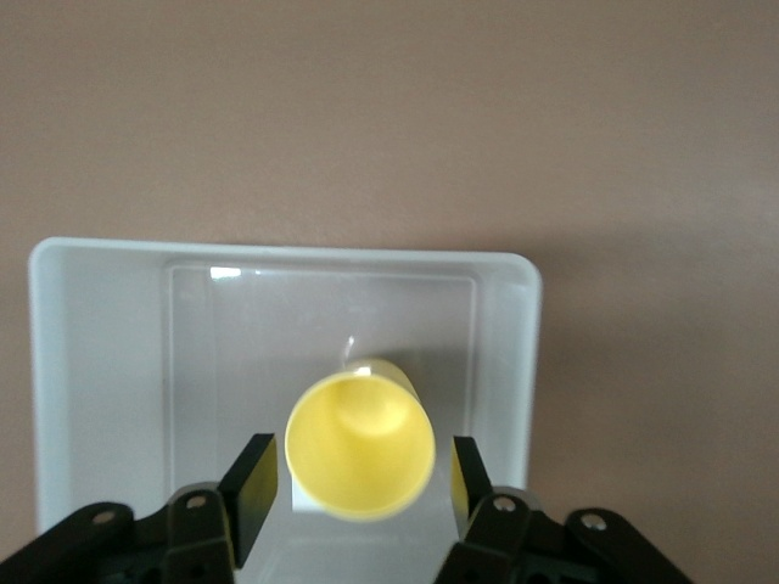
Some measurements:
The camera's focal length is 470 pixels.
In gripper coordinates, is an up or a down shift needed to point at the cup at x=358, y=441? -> Down.
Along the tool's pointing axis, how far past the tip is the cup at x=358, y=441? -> 148 mm.
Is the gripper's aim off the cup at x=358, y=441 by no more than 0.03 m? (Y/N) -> N.
